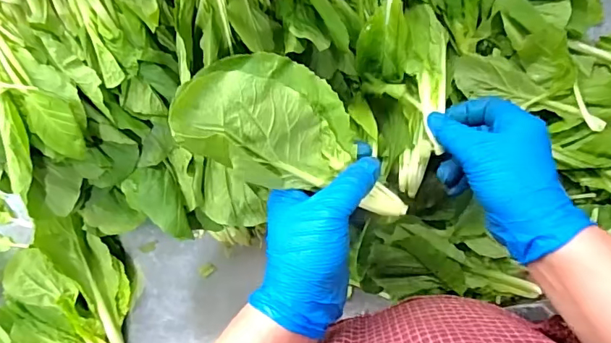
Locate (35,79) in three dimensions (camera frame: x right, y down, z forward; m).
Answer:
(-0.217, -0.074, 0.381)

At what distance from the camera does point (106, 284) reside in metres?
0.53

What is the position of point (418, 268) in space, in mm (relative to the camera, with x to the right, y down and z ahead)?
(108, 93, 454)

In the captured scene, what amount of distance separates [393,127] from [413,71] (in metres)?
0.06

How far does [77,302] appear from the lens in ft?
1.68

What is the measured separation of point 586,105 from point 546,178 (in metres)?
0.13

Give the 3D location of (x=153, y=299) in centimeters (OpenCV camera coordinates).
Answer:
(-17.5, 14.8, 54.9)

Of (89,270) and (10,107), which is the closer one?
(10,107)

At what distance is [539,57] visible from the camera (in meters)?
0.43

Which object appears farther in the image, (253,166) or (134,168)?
(134,168)

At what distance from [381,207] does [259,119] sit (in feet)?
0.37

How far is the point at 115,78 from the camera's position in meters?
0.40

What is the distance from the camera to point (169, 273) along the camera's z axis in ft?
1.79

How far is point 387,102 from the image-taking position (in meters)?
0.45

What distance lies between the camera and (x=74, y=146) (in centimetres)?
38.9

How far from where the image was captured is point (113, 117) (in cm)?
40.4

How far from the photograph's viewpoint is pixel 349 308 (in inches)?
20.29

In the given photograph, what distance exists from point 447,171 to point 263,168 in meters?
0.16

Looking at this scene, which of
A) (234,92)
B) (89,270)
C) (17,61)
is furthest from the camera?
(89,270)

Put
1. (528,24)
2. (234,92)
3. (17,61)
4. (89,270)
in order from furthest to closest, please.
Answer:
(89,270) → (528,24) → (17,61) → (234,92)

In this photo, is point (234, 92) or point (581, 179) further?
point (581, 179)

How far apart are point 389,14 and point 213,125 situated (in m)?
0.22

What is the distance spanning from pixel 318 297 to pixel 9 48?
1.016 ft
